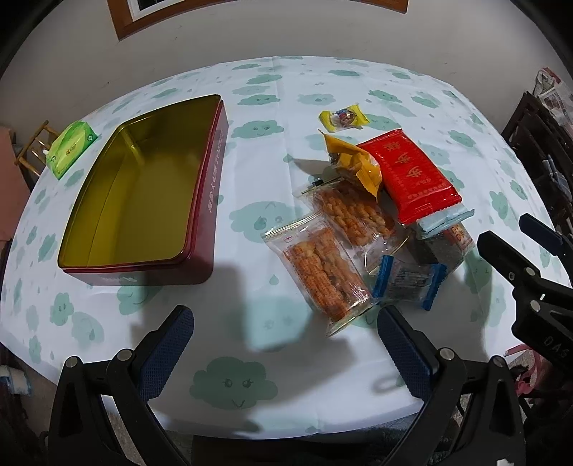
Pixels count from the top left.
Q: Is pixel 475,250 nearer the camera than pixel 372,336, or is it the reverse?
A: pixel 372,336
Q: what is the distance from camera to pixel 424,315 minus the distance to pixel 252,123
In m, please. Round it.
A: -0.12
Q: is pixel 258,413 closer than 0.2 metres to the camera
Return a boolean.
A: True
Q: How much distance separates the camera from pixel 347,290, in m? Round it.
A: 0.16
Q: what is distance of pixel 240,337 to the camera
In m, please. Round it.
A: 0.16
